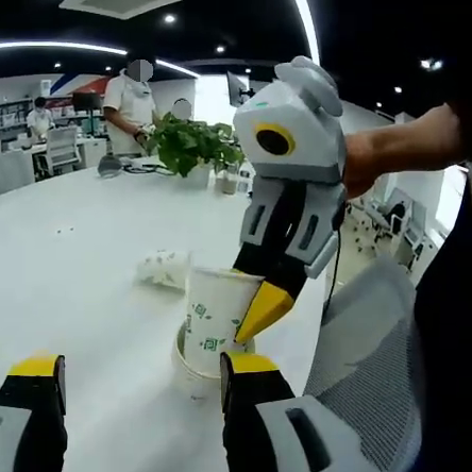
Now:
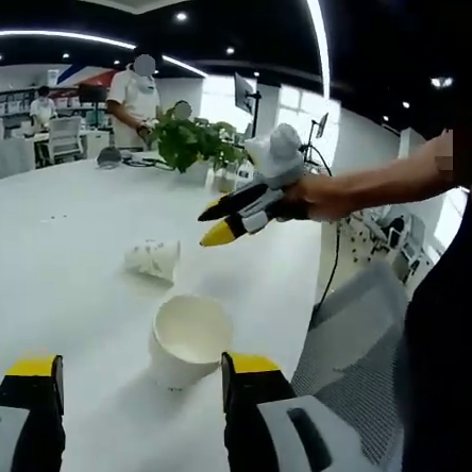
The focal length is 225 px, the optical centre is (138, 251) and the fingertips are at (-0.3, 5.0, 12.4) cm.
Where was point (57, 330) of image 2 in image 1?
[70, 344]
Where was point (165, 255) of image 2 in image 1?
[177, 265]
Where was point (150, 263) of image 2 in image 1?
[163, 273]
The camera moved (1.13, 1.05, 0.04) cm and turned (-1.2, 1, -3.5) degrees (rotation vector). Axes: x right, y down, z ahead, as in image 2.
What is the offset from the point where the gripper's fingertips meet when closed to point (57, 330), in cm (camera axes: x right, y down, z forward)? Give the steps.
Match in image 1: (70, 344)
Lens distortion: too large to triangulate
Estimated depth ≈ 28.2 cm
Right of the camera ≈ -11.1 cm
Down from the camera ≈ 10.8 cm
Offset = (right, down, depth) − fingertips = (-11.1, 10.8, 28.2) − (-0.3, 5.0, 12.4) = (-10.8, 5.8, 15.8) cm
Would closing now pinch that exact spot? no
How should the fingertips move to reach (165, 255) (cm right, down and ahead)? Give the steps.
Match in image 1: (177, 265)
Lens distortion: small
Without the rotation = (177, 265) rotated by (1.2, -1, 3.5) degrees = (172, 262)
Shift in x = 172 − 165 = 7 px, too small to triangulate
Estimated depth ≈ 34.9 cm
Right of the camera = (x − centre x) × depth / focal length = (165 − 138) × 34.9 / 225 = 4.2 cm
Down from the camera = (y − centre y) × depth / focal length = (255 − 251) × 34.9 / 225 = 0.6 cm
Offset = (right, down, depth) − fingertips = (4.2, 0.6, 34.9) − (-0.3, 5.0, 12.4) = (4.5, -4.4, 22.5) cm
Would closing now pinch that exact spot? no
